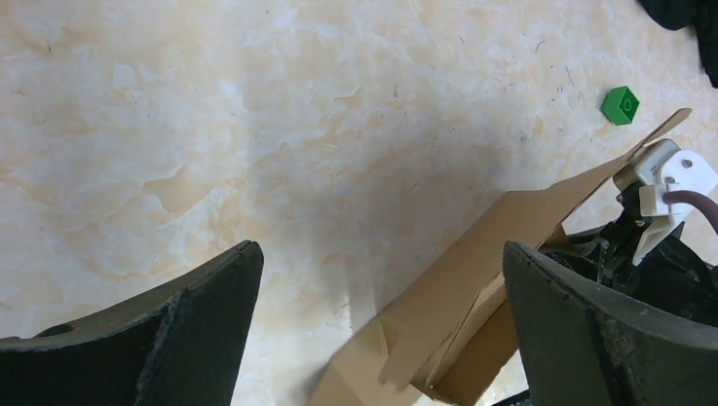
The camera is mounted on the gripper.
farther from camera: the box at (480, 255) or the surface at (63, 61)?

the box at (480, 255)

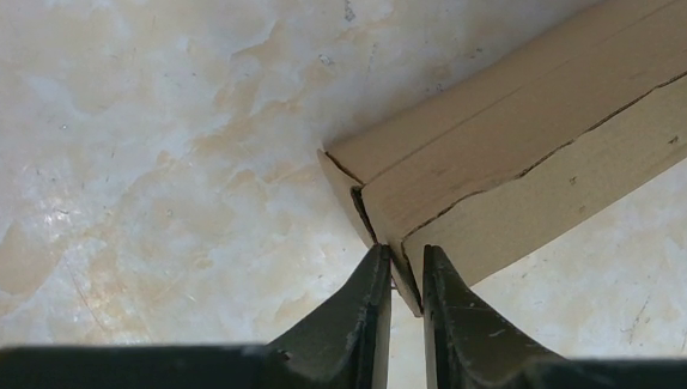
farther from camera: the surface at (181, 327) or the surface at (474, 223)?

the surface at (181, 327)

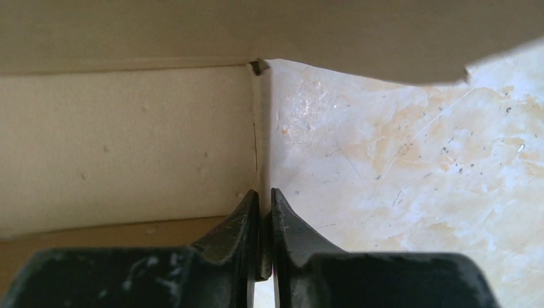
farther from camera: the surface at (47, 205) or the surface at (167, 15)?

the surface at (47, 205)

